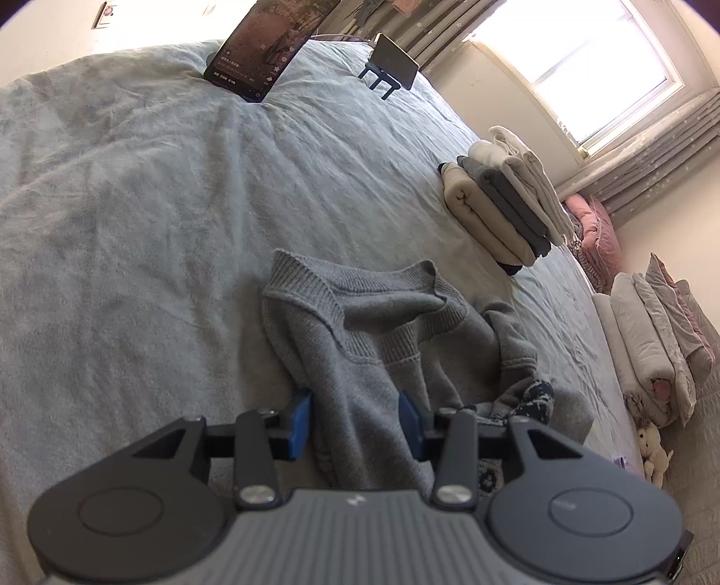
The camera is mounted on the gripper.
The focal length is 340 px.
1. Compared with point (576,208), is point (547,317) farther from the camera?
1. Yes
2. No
2.
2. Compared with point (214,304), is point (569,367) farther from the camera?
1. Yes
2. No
1.
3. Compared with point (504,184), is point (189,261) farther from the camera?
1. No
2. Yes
1.
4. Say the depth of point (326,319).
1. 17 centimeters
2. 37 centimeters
1.
